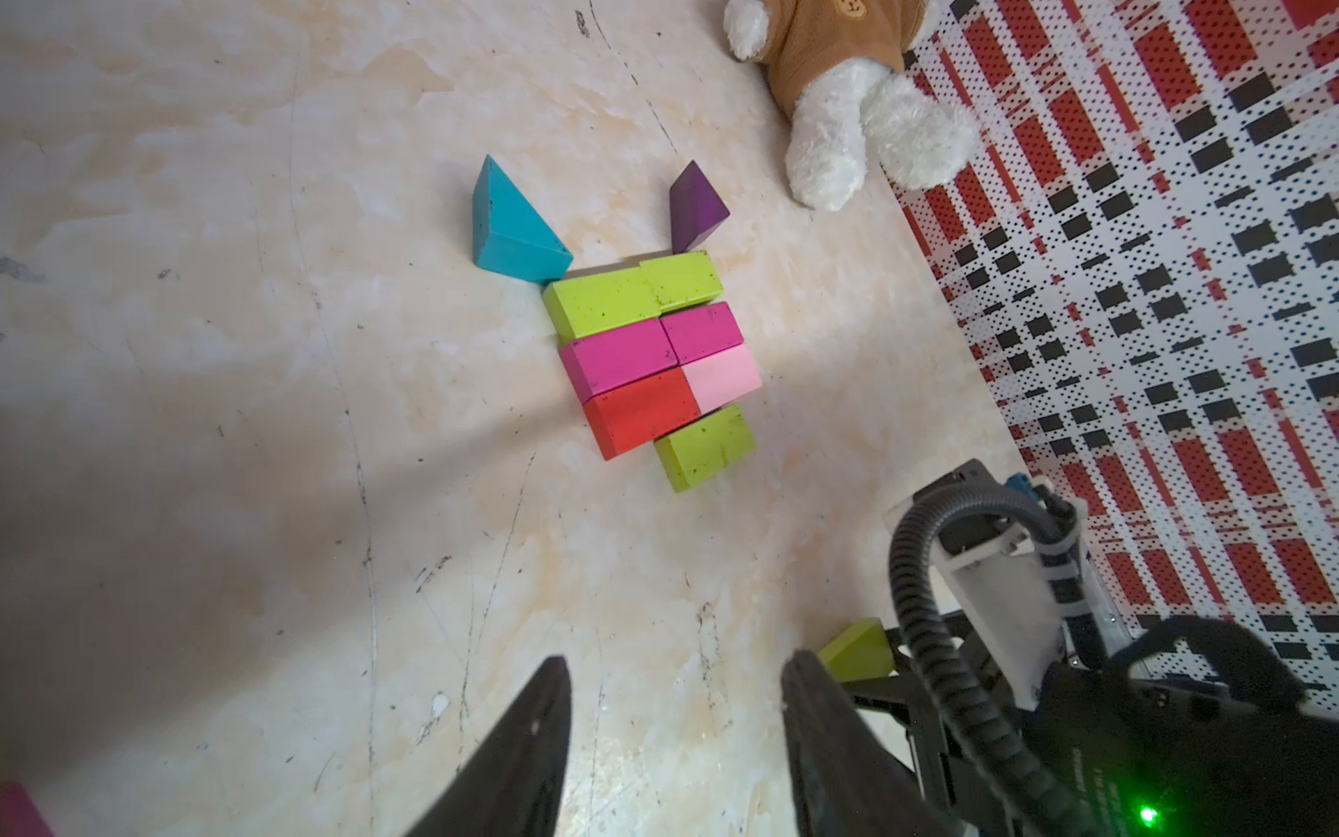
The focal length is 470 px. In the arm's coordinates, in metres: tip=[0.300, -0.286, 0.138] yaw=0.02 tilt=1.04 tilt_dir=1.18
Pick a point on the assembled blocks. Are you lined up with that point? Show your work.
Assembled blocks: pixel (653, 363)
Spot straight below the gripper: (502, 667)
Gap right in the image ≈ 0.055 m
Gap up in the image ≈ 0.140 m
Image right, in the arm's axes = (cos(yaw), sin(yaw)) = (cos(0.02), sin(0.02)) = (1.000, 0.020)
Image up, in the arm's axes = (-sin(yaw), cos(yaw)) = (-0.020, 1.000)
Move = gap right × image right + gap up × image up = 0.055 × (1.000, 0.020) + 0.140 × (-0.020, 1.000) = (0.052, 0.141) m
Goal = tip + move = (0.300, -0.286) + (0.052, 0.141) = (0.352, -0.145) m
Length of the move = √(0.052² + 0.141²) = 0.150 m
Lined up (within 0.02 m)? 0.150 ≥ 0.02, so no
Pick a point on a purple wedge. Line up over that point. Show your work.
Purple wedge: pixel (696, 207)
Spot straight below the gripper: (502, 667)
Gap right in the image ≈ 0.074 m
Gap up in the image ≈ 0.247 m
Image right, in the arm's axes = (cos(yaw), sin(yaw)) = (cos(0.02), sin(0.02)) = (1.000, 0.020)
Image up, in the arm's axes = (-sin(yaw), cos(yaw)) = (-0.020, 1.000)
Move = gap right × image right + gap up × image up = 0.074 × (1.000, 0.020) + 0.247 × (-0.020, 1.000) = (0.069, 0.248) m
Goal = tip + move = (0.300, -0.286) + (0.069, 0.248) = (0.369, -0.038) m
Length of the move = √(0.069² + 0.248²) = 0.257 m
Lined up before moving (within 0.02 m)? 0.257 ≥ 0.02, so no
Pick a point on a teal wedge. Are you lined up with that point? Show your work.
Teal wedge: pixel (511, 225)
Spot straight below the gripper: (502, 667)
Gap right in the image ≈ -0.034 m
Gap up in the image ≈ 0.171 m
Image right, in the arm's axes = (cos(yaw), sin(yaw)) = (cos(0.02), sin(0.02)) = (1.000, 0.020)
Image up, in the arm's axes = (-sin(yaw), cos(yaw)) = (-0.020, 1.000)
Move = gap right × image right + gap up × image up = -0.034 × (1.000, 0.020) + 0.171 × (-0.020, 1.000) = (-0.037, 0.170) m
Goal = tip + move = (0.300, -0.286) + (-0.037, 0.170) = (0.263, -0.116) m
Length of the move = √((-0.037)² + 0.170²) = 0.174 m
Lined up (within 0.02 m)? 0.174 ≥ 0.02, so no
